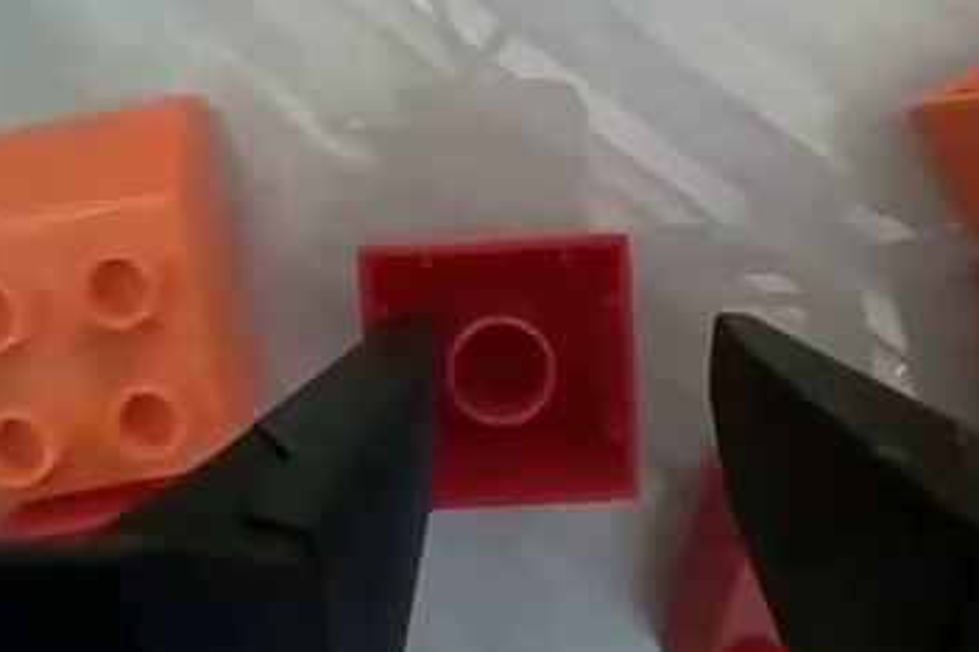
A person stands in front of the camera, facing it. Which of their hands, right or left, is nearer to the orange block at pixel <76, 221>?
right
If this picture were rotated 180 degrees, would the orange block at pixel <76, 221> end up to the right or left of the red block at pixel <522, 299>?
right
